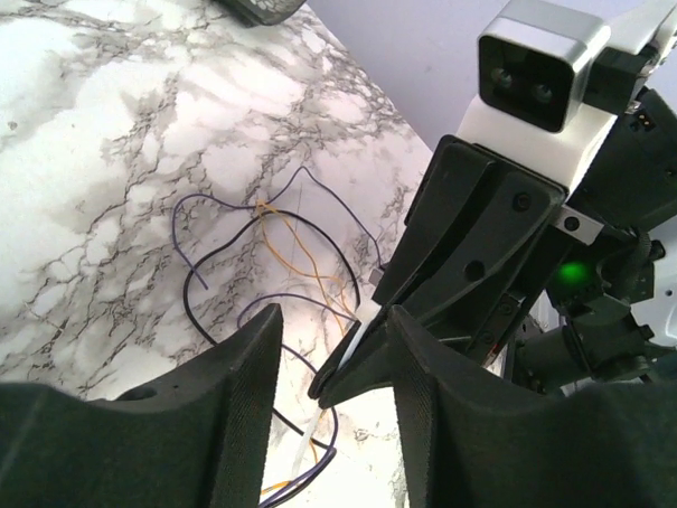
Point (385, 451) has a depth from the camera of 31.4 cm.
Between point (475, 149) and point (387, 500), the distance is 24.0 cm.
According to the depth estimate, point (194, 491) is 6.6 cm from the camera.
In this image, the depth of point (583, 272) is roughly 22.6 cm.
